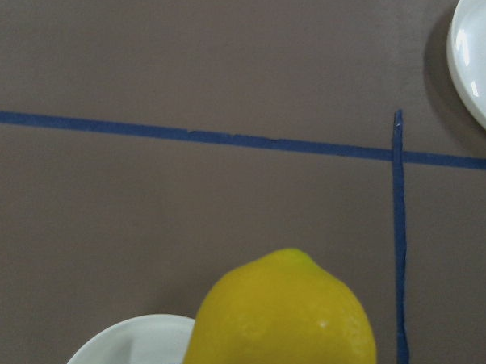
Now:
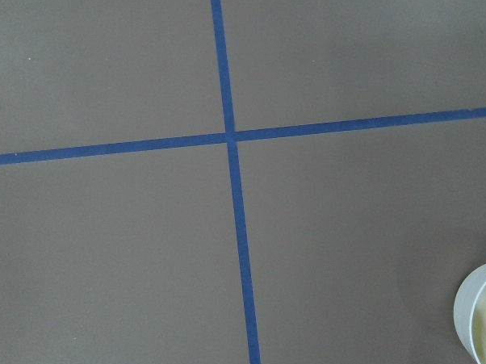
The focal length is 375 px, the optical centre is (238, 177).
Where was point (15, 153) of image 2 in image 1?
out of view
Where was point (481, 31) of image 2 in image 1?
[224, 43]
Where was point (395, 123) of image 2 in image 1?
[87, 128]
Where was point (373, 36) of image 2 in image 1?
[91, 24]
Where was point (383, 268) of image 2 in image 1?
[15, 313]
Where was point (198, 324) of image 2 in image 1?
out of view
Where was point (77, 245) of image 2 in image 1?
out of view
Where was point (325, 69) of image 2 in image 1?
[21, 49]
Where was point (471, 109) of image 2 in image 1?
[188, 130]
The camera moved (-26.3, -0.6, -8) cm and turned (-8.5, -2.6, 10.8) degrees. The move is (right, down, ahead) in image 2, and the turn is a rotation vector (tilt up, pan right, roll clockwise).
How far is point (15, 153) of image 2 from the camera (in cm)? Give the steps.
In image 1: out of view, so can't triangulate
Depth by eye ≈ 35.8 cm
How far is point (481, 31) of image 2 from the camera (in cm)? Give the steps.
In image 1: (224, 43)
Lens distortion: small
With the camera's turn undone = (224, 43) rotated by (8.5, 2.6, -10.8) degrees = (209, -19)
Parallax in x = 209 − 481 = -272 px
Pixels from centre = 209 − 238 = -29 px
Depth = (focal length × move right − pixels from centre × move ahead) / parallax = (375 × (-26.3) − (-29) × (-8)) / (-272) = (-9862.5 − 232) / (-272) = -10094.5 / (-272) = 37.1 cm
